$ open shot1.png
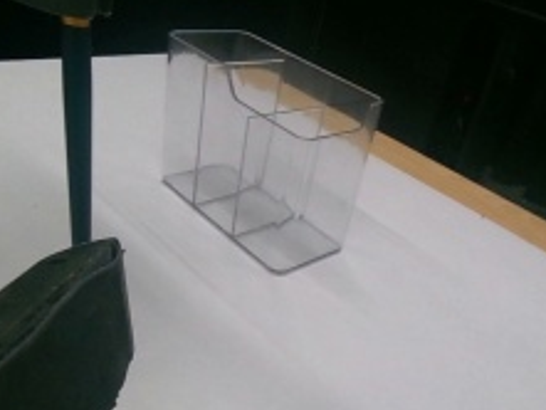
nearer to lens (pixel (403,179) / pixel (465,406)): pixel (465,406)
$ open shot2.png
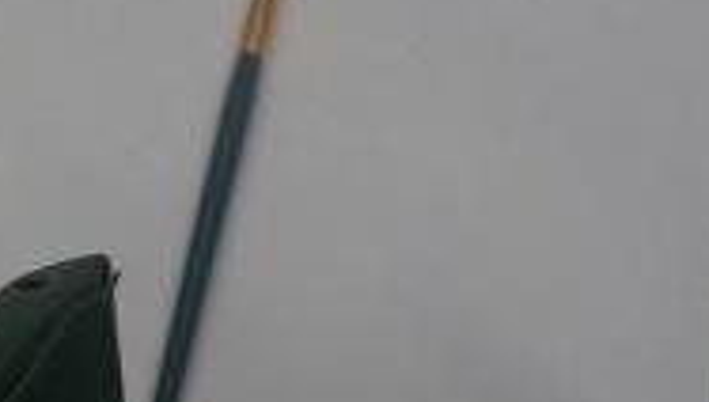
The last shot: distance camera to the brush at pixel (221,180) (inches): 8.2
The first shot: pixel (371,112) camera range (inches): 11.3
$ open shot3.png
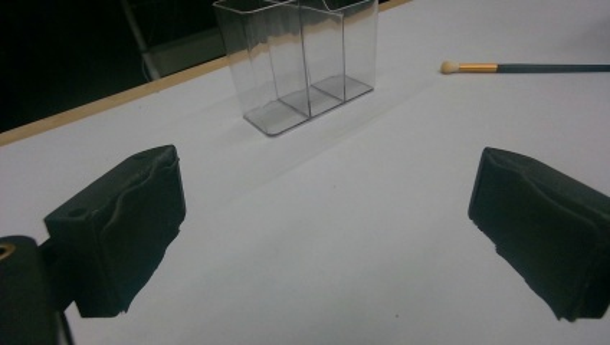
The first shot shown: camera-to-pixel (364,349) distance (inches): 10.5
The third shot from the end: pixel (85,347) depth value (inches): 2.9
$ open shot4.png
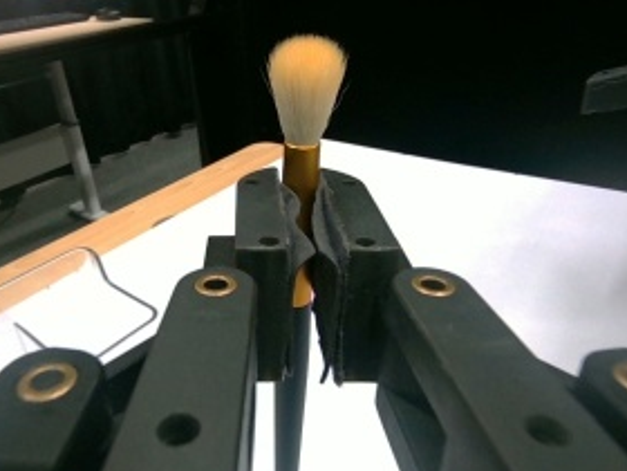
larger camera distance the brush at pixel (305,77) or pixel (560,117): pixel (560,117)
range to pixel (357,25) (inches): 46.3
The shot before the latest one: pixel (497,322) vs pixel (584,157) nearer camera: pixel (497,322)
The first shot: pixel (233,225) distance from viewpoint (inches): 12.8
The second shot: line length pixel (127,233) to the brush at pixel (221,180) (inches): 1.1
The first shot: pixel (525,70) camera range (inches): 65.5
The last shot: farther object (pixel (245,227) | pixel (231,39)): pixel (231,39)
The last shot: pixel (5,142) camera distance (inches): 61.6
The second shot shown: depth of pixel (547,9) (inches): 11.1
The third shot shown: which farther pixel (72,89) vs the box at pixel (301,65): pixel (72,89)
